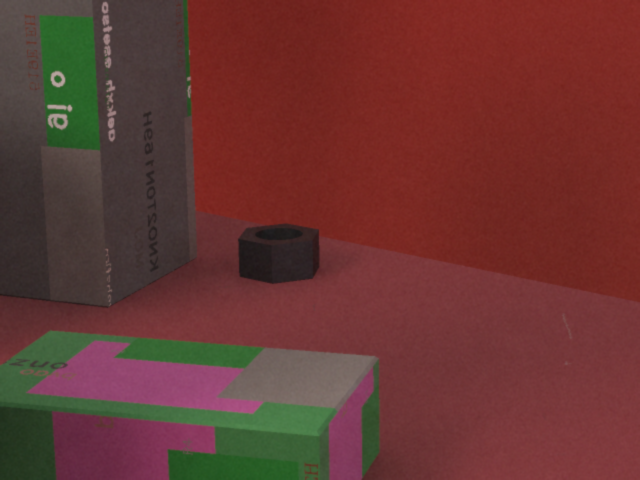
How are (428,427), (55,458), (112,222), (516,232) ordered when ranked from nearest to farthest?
(55,458)
(428,427)
(112,222)
(516,232)

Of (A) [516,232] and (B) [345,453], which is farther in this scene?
(A) [516,232]

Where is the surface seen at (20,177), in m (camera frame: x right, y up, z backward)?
(-0.097, 0.020, -0.517)

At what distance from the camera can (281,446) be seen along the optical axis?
1.131 ft

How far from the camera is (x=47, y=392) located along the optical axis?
0.368 meters

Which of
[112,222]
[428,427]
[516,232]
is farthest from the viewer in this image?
[516,232]

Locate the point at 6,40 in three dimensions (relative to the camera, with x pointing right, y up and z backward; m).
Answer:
(-0.099, 0.063, -0.506)

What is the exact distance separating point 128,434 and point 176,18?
0.728 feet

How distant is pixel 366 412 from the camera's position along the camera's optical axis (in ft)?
1.247

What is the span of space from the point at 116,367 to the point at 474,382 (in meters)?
0.110

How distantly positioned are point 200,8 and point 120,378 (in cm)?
62.2

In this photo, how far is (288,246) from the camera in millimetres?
539

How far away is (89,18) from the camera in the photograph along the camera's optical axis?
49.3 centimetres

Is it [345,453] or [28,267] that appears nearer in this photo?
[345,453]

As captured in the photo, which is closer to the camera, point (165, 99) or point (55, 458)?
point (55, 458)

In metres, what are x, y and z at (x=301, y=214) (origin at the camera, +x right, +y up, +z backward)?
(-0.011, 0.015, -0.953)

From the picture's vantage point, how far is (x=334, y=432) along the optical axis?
0.353m

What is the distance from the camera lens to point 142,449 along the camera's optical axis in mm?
355

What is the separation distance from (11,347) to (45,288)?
0.153 feet

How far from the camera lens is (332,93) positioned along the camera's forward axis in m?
0.917

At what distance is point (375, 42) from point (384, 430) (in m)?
0.503

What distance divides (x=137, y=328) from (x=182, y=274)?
0.197ft

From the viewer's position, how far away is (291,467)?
0.345 metres
